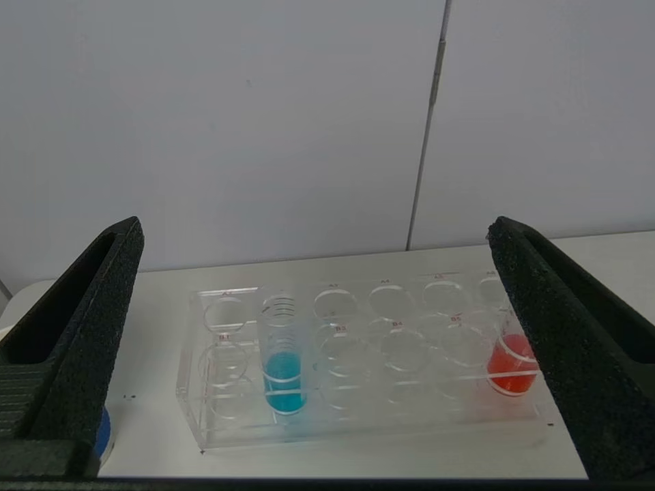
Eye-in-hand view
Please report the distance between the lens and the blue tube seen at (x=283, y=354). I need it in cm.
29.7cm.
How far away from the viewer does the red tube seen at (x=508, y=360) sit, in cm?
29.5cm.
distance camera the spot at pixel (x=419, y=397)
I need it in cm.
32.7cm.
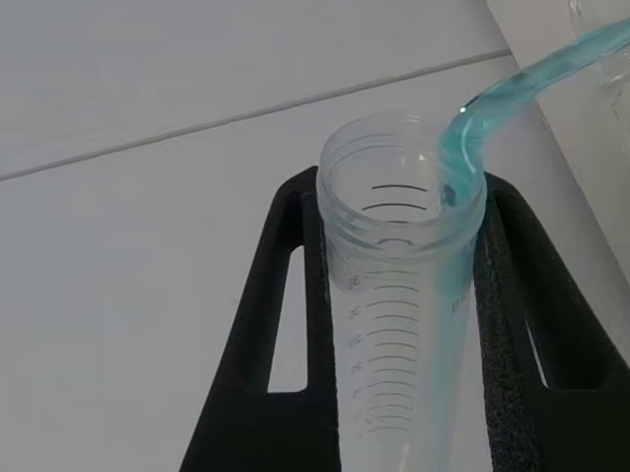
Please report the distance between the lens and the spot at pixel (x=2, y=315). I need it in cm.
37.8cm.
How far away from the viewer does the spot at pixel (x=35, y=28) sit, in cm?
44.7cm.
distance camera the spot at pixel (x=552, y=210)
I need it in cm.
38.4cm.
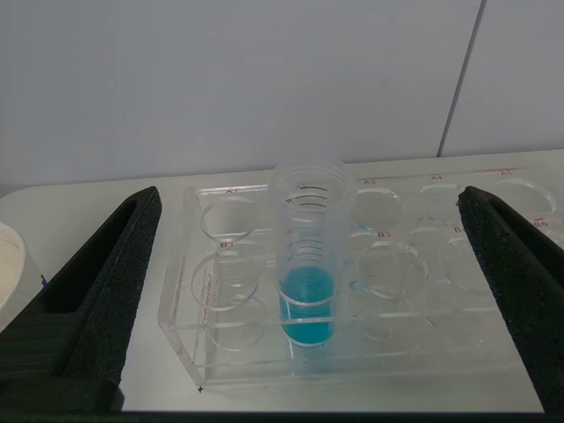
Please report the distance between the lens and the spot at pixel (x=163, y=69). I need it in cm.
26.5cm.
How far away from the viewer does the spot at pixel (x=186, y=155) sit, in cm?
32.5cm.
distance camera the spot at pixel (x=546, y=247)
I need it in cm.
9.1cm.
